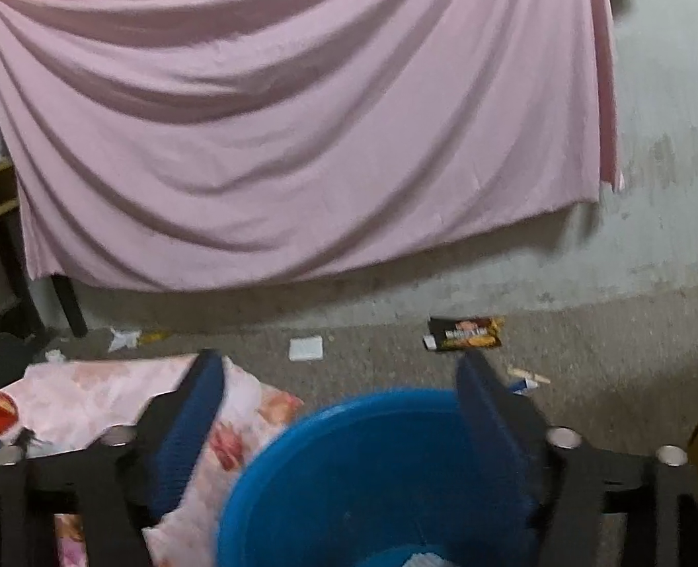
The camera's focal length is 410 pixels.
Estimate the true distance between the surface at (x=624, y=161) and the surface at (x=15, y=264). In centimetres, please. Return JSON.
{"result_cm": 219.4}
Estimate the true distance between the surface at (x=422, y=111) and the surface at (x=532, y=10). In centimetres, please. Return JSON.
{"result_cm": 40.0}
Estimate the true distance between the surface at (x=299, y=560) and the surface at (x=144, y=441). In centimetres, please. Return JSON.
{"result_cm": 36.1}
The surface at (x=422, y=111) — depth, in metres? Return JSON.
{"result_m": 0.901}
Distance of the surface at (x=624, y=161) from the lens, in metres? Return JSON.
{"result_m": 0.967}
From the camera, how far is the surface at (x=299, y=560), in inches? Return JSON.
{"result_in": 13.3}
